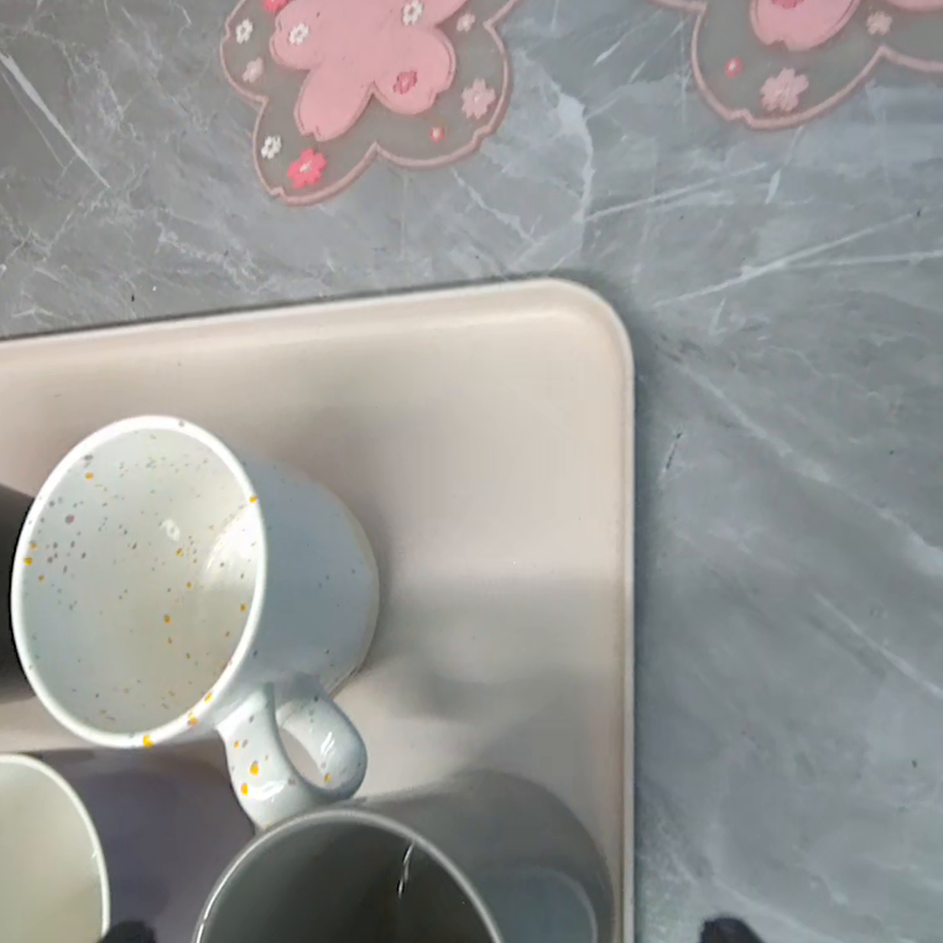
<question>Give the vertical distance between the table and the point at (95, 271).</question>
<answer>0.000 metres</answer>
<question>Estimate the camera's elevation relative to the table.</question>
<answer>0.290 metres</answer>
